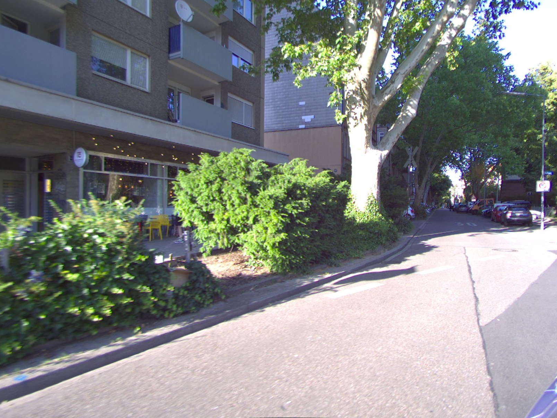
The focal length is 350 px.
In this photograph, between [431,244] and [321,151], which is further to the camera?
[321,151]

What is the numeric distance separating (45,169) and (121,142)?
299 centimetres

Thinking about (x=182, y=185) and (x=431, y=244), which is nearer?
(x=182, y=185)

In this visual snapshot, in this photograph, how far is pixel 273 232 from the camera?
6.24 m

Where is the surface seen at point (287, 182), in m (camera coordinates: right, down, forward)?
(0.18, -0.52, 7.08)

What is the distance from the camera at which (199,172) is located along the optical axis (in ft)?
23.3

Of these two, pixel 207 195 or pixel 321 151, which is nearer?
pixel 207 195

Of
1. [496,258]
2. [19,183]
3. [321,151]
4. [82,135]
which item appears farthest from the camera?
[321,151]

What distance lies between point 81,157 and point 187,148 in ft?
13.9

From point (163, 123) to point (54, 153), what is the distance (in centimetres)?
341

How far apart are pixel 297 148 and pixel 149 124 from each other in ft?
74.0

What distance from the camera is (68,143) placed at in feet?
35.6

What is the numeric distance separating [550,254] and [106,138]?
14256 millimetres

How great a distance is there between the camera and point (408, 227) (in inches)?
687

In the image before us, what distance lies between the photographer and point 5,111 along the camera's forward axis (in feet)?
29.1

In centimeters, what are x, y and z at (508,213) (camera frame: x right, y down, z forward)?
(1666, 30, 2445)

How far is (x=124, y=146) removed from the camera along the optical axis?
40.8ft

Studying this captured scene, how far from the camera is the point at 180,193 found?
743 centimetres

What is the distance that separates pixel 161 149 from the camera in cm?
1381

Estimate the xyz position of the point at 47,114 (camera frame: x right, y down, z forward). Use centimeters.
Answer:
(-590, -234, 903)

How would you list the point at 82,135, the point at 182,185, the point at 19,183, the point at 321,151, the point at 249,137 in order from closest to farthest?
the point at 182,185
the point at 82,135
the point at 19,183
the point at 249,137
the point at 321,151

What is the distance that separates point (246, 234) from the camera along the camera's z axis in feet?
21.3

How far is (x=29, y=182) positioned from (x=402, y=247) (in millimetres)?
13078
